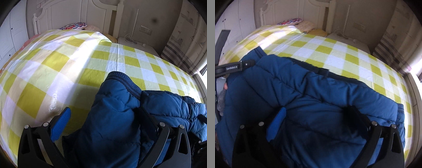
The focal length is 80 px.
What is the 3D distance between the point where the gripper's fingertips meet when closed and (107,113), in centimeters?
4.4

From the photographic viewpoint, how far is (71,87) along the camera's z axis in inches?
6.10

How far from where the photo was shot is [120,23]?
72.4cm

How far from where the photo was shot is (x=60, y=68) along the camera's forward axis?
15.4 centimetres

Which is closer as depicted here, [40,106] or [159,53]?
[40,106]

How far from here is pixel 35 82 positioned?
11.2cm

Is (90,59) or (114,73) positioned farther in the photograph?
(90,59)

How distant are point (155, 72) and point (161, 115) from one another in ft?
0.633

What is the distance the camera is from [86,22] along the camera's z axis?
73.6 cm

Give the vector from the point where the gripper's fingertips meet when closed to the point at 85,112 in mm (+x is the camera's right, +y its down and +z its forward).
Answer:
(-32, 14, 4)

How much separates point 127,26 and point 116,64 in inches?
33.95

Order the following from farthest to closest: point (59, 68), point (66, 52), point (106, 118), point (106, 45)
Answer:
1. point (106, 45)
2. point (66, 52)
3. point (59, 68)
4. point (106, 118)

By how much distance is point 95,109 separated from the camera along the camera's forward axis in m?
0.093

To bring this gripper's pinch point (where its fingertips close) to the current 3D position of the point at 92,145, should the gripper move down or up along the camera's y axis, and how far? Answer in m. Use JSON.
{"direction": "down", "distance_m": 0.030}

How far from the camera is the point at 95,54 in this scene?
254 millimetres

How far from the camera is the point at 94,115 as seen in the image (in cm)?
8.6

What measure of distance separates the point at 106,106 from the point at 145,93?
7.5 cm

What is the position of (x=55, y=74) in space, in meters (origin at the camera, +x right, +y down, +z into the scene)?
(-0.099, -0.023, 0.142)

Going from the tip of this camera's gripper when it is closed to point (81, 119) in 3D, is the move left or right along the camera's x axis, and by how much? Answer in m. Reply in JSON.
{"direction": "left", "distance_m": 0.039}

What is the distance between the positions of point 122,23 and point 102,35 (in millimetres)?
677

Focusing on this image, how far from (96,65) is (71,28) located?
0.635 meters

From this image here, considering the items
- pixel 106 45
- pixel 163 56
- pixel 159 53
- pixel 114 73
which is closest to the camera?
pixel 114 73

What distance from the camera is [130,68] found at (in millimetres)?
232

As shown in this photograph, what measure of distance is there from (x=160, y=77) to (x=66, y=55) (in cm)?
30.3

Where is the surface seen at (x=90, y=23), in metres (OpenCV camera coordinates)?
(-0.162, -0.754, 0.755)

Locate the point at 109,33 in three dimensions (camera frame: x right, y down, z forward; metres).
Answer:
(0.068, -0.640, 0.838)

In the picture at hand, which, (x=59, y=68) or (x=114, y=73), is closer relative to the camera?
(x=114, y=73)
